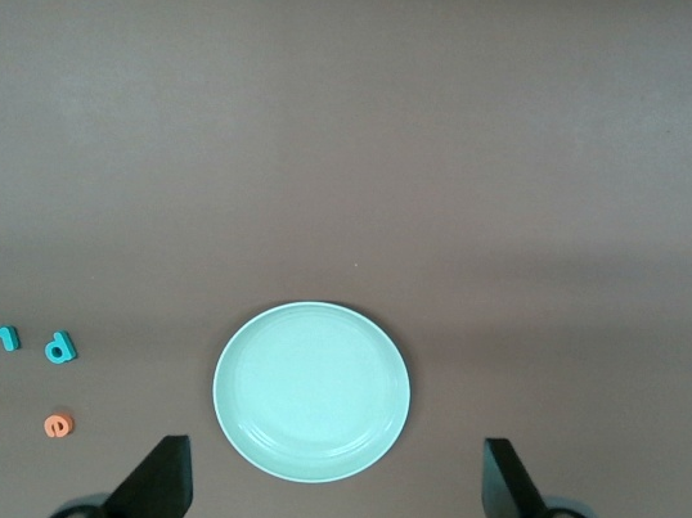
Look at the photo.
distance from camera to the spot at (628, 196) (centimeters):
48
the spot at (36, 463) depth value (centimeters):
56
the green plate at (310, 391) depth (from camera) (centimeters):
52
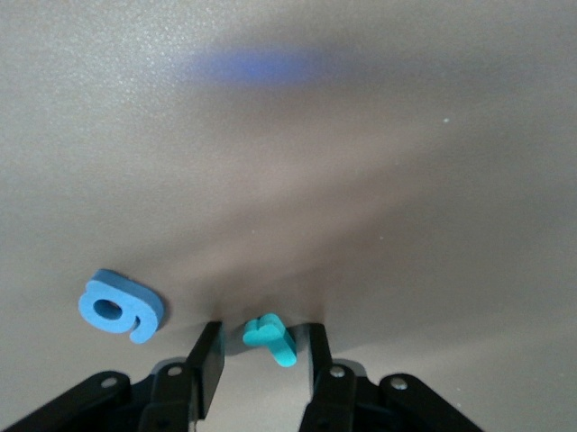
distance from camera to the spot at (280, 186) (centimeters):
13
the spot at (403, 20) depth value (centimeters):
11
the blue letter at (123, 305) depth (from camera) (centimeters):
14
